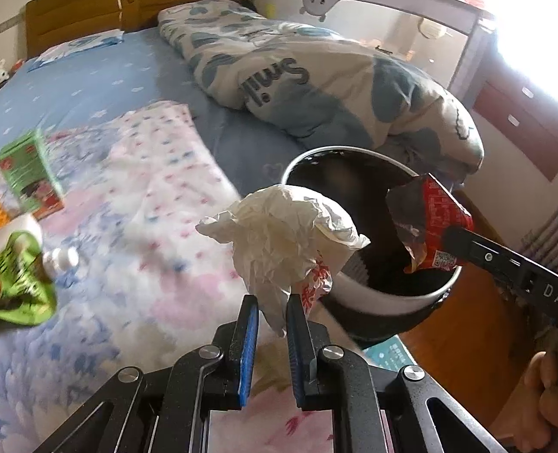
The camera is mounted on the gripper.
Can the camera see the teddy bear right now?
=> no
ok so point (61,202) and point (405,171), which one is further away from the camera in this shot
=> That would be point (405,171).
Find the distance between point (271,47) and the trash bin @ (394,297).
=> approx 46.7 cm
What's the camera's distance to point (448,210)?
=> It's 14.4 cm away.
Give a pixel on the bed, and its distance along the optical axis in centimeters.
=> (118,94), 57.4 cm
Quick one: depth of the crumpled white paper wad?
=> The depth is 11.2 cm.
